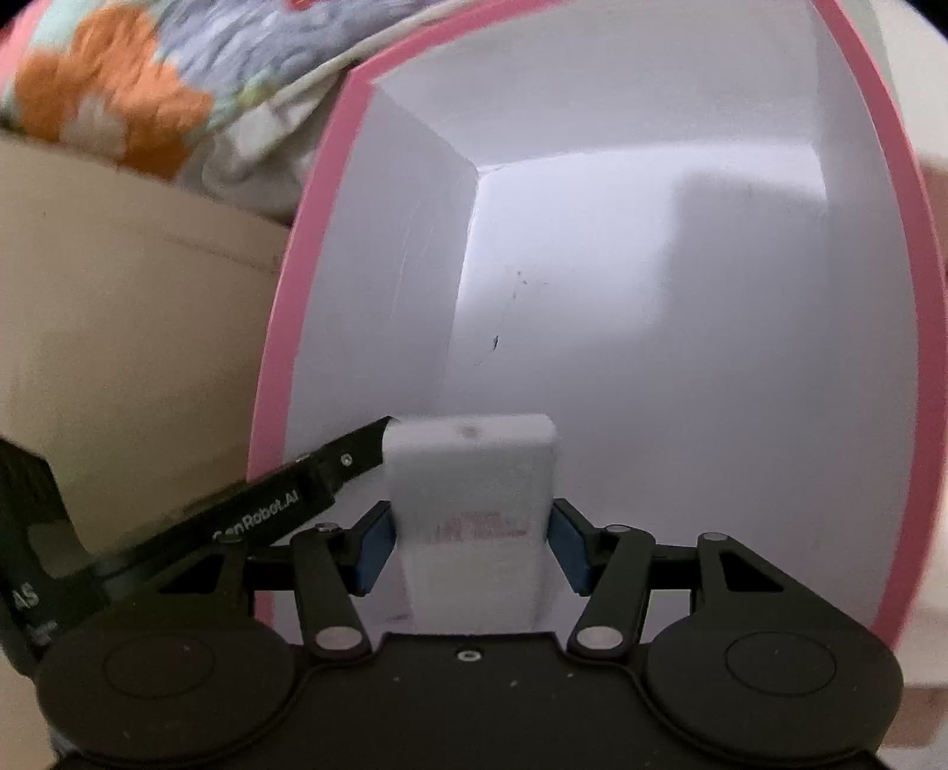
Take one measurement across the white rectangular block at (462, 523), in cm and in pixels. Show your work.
Real size ≈ 4.5 cm
Edges: (396, 523), (548, 523)
Size in pixels = 548 - 396 = 152 px
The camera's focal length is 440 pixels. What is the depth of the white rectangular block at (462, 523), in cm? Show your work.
Distance = focal length · real size / size in pixels = 440 · 4.5 / 152 = 13.0 cm
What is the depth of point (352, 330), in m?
0.181
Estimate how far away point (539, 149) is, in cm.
20.4
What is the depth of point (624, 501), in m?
0.182
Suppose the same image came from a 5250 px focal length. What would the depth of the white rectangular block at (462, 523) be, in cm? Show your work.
Distance = focal length · real size / size in pixels = 5250 · 4.5 / 152 = 155.4 cm
